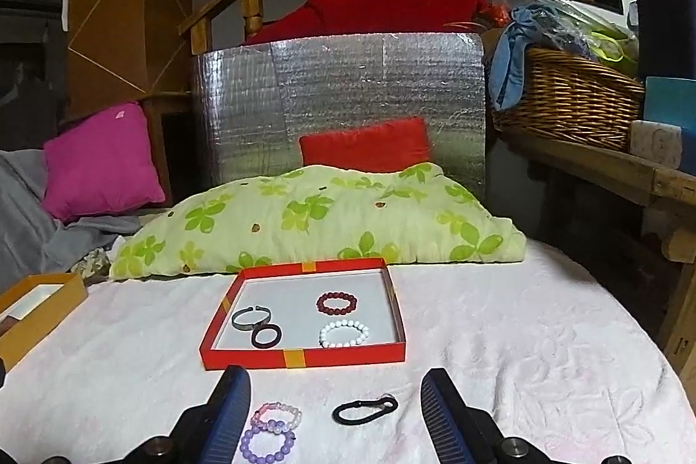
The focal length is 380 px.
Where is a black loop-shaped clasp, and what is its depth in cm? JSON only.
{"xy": [363, 409], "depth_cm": 38.8}
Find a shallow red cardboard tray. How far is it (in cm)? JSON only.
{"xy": [304, 359], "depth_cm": 45.4}
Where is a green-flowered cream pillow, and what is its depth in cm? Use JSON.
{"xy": [326, 222], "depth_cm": 73.4}
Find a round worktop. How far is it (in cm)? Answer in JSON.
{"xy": [540, 362], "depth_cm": 42.7}
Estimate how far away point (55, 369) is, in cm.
46.9
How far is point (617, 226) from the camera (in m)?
0.848
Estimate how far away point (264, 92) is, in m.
1.166
